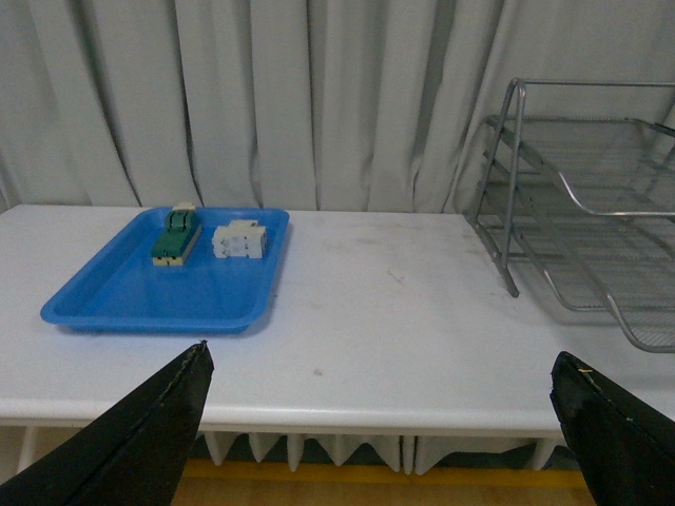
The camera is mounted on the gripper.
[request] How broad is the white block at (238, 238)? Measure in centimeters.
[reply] The span of the white block at (238, 238) from edge to edge is 7.9 cm.
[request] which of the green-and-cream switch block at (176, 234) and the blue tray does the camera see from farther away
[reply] When the green-and-cream switch block at (176, 234) and the blue tray are compared by camera distance, the farther is the green-and-cream switch block.
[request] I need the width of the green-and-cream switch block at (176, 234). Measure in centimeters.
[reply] The breadth of the green-and-cream switch block at (176, 234) is about 5.2 cm.
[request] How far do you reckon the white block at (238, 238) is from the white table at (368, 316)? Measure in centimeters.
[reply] The direct distance between the white block at (238, 238) and the white table works out to 23.0 cm.
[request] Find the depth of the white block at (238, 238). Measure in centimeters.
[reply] The image puts the white block at (238, 238) at a depth of 62.0 cm.
